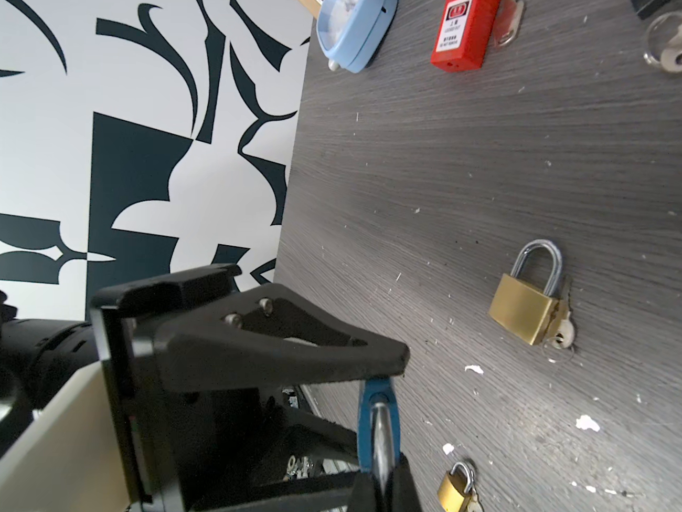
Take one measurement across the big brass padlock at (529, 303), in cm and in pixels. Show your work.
Real size ≈ 4.7 cm
Edges: (511, 331), (561, 257)
Apparent size = √((561 − 511)² + (331 − 257)²) = 89 px
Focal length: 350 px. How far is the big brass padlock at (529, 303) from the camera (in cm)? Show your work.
Depth = focal length × real size / apparent size = 350 × 4.7 / 89 = 18.5 cm
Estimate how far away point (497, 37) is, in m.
0.24
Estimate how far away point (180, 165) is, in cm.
61.2
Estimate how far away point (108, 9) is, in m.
0.51
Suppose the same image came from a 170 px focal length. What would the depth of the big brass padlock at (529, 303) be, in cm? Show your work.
Depth = focal length × real size / apparent size = 170 × 4.7 / 89 = 9.0 cm
